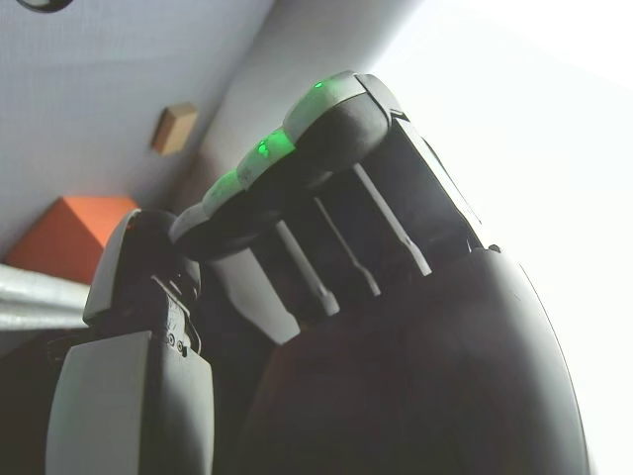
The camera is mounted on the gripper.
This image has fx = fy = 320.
Pixel (145, 59) has a depth from the camera of 10.3 inches.
Relative to the camera, pixel (597, 175) sits at a depth of 13.0 inches.
In this image, the depth of pixel (494, 142) is roughly 13.6 inches.
In this image, pixel (168, 143) is behind pixel (62, 25) by roughly 7.7 inches.
The range from the camera to pixel (351, 33) is 13.2 inches.
From the viewpoint of this photo, pixel (608, 120) is 12.1 inches away.
